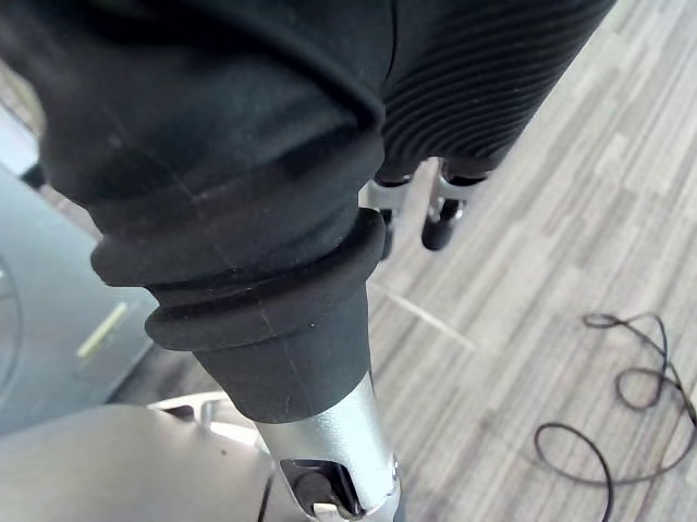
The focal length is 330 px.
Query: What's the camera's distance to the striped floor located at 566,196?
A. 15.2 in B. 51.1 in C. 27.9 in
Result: C
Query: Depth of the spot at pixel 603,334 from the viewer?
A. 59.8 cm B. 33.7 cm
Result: A
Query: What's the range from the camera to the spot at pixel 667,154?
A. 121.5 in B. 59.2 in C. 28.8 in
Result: C
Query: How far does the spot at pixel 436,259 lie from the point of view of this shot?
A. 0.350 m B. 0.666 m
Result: B
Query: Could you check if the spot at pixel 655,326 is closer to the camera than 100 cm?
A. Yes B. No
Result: A
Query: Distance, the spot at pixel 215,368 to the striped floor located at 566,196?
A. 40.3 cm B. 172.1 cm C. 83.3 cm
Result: C
